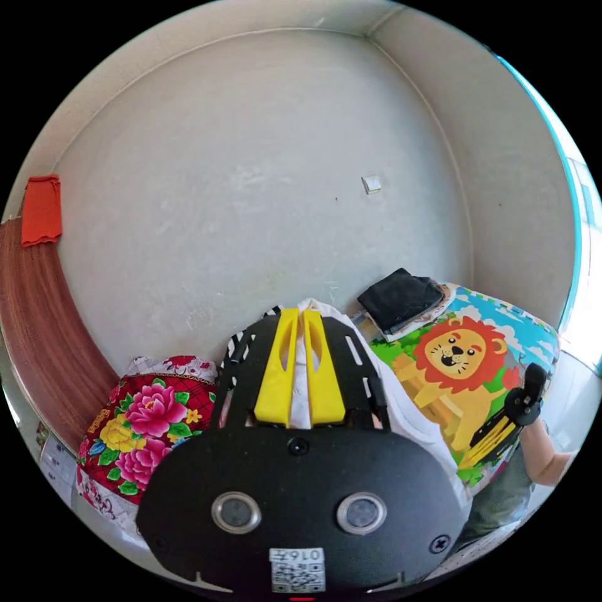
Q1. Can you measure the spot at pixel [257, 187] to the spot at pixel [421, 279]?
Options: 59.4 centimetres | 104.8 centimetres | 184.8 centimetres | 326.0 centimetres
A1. 104.8 centimetres

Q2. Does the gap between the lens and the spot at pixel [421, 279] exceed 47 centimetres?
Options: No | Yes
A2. Yes

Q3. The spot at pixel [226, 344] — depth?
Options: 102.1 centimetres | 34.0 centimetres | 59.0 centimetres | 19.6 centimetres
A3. 102.1 centimetres

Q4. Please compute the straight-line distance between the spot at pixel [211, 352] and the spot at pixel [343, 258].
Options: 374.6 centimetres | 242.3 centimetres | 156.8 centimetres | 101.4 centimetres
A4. 101.4 centimetres

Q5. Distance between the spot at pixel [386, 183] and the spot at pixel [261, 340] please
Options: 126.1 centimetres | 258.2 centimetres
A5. 126.1 centimetres

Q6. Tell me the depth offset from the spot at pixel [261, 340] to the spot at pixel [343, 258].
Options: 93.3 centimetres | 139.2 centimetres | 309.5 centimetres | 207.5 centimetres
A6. 93.3 centimetres

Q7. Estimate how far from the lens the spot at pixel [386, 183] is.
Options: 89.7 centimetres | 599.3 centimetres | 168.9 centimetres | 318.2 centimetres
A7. 89.7 centimetres

